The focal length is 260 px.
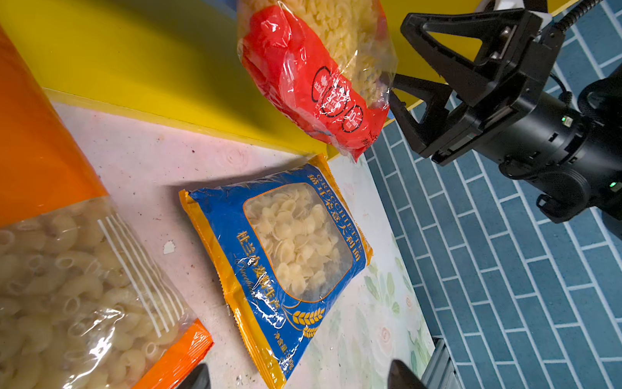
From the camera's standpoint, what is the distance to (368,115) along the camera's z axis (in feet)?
0.719

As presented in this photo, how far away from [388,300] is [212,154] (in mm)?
406

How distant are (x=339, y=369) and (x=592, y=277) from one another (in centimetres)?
51.7

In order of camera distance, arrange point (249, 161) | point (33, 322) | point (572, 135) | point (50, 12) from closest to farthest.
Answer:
point (33, 322), point (572, 135), point (50, 12), point (249, 161)

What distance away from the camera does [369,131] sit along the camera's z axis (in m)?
0.226

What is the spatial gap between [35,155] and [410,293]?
0.639 meters

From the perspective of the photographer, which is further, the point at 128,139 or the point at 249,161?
the point at 249,161

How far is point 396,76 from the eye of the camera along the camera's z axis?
0.874ft

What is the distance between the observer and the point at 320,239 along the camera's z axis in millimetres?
310

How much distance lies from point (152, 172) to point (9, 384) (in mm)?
162

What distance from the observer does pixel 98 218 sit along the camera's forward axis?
0.154 m

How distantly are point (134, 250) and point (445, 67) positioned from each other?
240 millimetres

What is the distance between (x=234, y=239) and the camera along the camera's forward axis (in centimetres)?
22.9

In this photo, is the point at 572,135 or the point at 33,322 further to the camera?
the point at 572,135

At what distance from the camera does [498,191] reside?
1.914ft

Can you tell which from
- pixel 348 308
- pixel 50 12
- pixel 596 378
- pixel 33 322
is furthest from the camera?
pixel 596 378

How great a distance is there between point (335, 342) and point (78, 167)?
0.321m

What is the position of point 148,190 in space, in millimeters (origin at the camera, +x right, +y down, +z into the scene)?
(-145, -3, 225)

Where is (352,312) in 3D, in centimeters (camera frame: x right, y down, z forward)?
(6.4, 17.2, 38.9)

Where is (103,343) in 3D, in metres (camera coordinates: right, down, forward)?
(-0.125, 0.083, 0.142)

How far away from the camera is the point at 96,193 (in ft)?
0.520

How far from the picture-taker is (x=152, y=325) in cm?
16.6

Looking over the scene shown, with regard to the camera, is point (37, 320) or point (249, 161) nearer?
point (37, 320)
